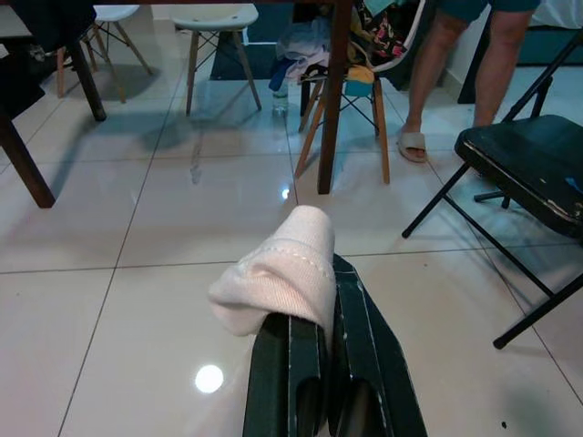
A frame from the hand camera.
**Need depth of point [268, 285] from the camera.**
roughly 7.4 cm

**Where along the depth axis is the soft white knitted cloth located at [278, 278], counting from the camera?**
roughly 7.4 cm

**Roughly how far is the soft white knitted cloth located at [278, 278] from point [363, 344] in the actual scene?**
roughly 2.0 cm

